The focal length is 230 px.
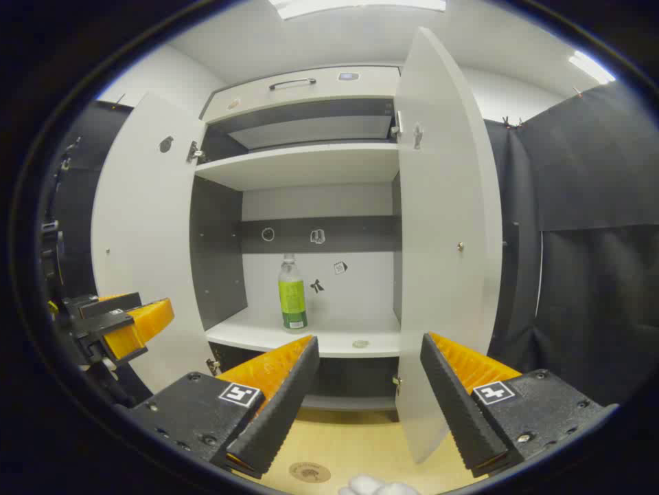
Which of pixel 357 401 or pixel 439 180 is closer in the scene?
pixel 439 180

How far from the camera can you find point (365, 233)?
0.607 m

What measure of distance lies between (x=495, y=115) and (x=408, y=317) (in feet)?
4.317

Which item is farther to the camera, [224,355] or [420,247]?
[224,355]

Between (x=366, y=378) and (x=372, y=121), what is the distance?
0.855 metres

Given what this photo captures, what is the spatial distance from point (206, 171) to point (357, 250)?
47.3 cm

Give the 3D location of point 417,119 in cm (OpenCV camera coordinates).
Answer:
(11.3, -20.5, 23.8)

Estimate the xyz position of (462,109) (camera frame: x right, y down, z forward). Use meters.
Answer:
(0.099, -0.127, 0.117)

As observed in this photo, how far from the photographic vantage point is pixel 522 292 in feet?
2.458

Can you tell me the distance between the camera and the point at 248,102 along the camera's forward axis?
15.55 inches

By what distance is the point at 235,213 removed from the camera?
24.71 inches

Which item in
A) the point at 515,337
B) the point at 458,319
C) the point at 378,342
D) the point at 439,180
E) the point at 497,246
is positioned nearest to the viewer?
the point at 497,246

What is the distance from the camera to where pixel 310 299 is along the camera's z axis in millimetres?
641

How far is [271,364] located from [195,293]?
456 mm

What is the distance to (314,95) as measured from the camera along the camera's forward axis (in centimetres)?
38.3

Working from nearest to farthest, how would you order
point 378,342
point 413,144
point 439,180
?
point 439,180
point 413,144
point 378,342

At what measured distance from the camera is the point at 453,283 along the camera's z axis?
0.565 feet

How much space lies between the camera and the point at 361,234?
60.9cm

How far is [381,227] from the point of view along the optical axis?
0.599m

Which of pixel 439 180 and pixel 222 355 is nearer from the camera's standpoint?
pixel 439 180

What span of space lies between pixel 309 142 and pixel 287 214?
0.928 ft

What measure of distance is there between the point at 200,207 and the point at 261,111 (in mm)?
303

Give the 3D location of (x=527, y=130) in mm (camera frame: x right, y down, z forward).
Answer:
(995, -730, 622)
